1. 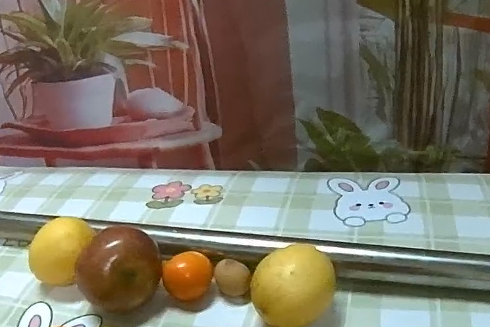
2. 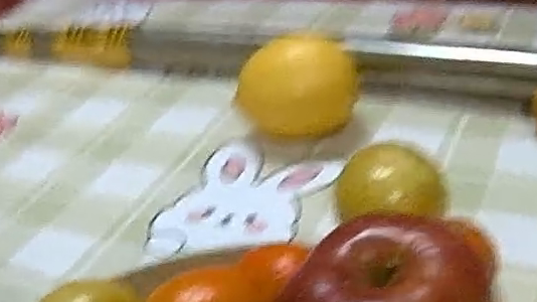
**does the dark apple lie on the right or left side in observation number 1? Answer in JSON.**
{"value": "left"}

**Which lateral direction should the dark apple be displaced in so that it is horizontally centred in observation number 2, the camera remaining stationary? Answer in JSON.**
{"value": "left"}

